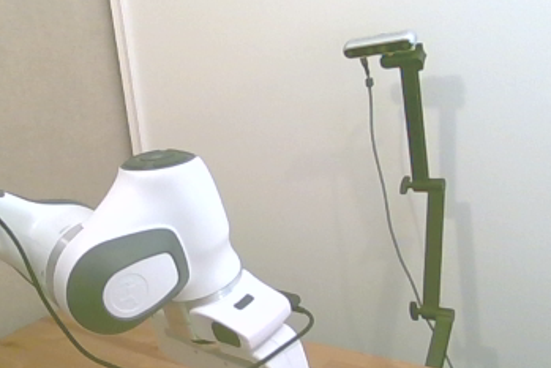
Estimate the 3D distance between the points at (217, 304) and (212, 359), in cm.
9.1
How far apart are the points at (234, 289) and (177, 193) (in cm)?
11.3
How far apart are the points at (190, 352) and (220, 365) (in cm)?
4.5
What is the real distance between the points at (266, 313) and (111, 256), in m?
0.155
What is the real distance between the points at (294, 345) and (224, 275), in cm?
9.0
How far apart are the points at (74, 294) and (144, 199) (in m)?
0.098
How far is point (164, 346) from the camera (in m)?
0.708
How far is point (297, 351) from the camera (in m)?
0.576
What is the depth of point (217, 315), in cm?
57.3
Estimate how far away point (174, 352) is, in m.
0.698
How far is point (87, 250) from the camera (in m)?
0.511
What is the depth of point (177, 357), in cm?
69.8
